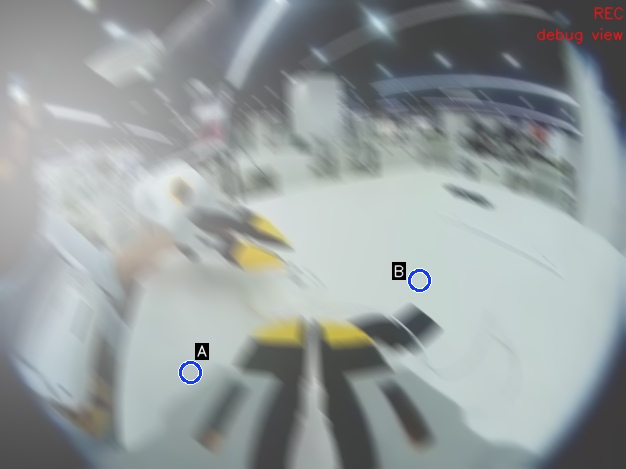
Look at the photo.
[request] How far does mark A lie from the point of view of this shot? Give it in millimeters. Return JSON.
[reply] {"estimate_mm": 132}
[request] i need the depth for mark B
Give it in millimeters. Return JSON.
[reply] {"estimate_mm": 223}
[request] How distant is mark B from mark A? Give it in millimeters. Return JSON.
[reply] {"estimate_mm": 267}
